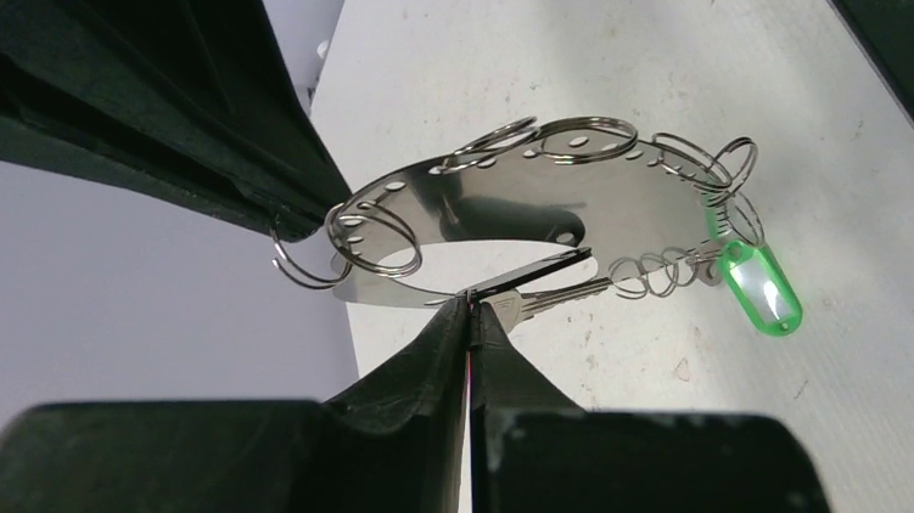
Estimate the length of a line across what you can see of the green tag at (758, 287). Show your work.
Physical size: about 2.4 cm
Edge pixels: (737, 300), (783, 274)
Apparent size = sqrt((783 - 737)^2 + (300 - 274)^2) = 53 px
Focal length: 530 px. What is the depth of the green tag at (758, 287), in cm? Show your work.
Depth = focal length * physical size / apparent size = 530 * 2.4 / 53 = 24.0 cm
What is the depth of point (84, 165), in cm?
10.1
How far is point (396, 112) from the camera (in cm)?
61.0
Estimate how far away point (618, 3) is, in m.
0.32
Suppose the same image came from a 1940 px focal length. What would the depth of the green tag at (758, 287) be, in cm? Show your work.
Depth = focal length * physical size / apparent size = 1940 * 2.4 / 53 = 87.8 cm
